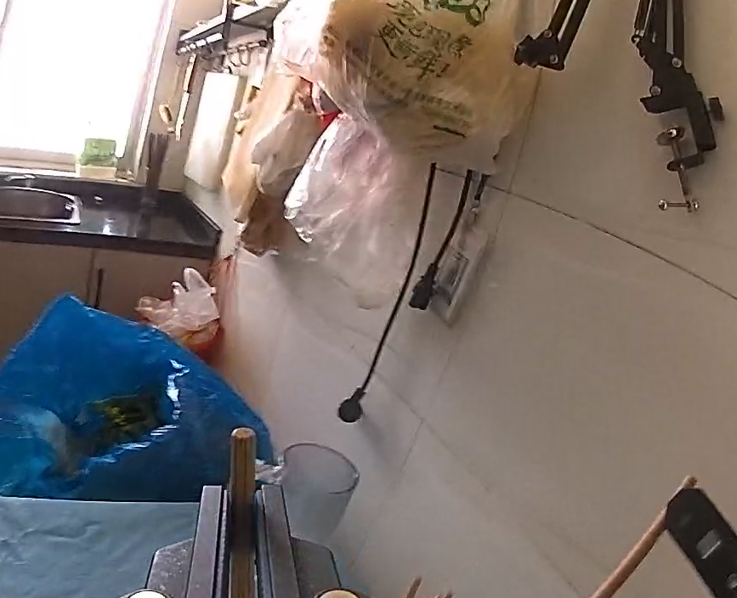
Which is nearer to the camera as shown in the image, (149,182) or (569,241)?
(569,241)

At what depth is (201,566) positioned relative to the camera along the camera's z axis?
0.08 metres

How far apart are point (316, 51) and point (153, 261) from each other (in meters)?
0.99

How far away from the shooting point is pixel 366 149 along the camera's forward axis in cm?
67.0

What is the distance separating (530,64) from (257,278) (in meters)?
0.81

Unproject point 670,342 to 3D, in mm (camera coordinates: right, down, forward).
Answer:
(268, 28, 402)

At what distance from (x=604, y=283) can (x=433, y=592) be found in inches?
16.24

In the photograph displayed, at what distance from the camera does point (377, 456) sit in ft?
2.35

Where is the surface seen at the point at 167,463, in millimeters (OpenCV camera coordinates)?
(-249, 207, 599)

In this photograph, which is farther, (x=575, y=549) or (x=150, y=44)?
(x=150, y=44)

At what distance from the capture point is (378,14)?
458 mm

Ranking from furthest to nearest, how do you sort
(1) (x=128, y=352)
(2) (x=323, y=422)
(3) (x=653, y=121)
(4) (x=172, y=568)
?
(2) (x=323, y=422) → (1) (x=128, y=352) → (3) (x=653, y=121) → (4) (x=172, y=568)

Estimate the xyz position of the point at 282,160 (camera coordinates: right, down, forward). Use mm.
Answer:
(-142, -246, 892)

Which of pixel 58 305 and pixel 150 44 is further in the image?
pixel 150 44

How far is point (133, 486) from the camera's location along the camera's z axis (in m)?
0.57

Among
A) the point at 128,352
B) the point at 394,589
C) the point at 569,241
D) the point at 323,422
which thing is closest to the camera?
the point at 569,241

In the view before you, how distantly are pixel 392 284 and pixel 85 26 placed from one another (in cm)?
162.1

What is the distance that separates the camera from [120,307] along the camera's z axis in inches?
52.48

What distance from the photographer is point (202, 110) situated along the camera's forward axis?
5.103ft

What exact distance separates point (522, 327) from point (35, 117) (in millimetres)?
1803

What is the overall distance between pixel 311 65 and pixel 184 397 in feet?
1.53

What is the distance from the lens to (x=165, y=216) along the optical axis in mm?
1616

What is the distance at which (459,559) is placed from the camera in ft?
1.83
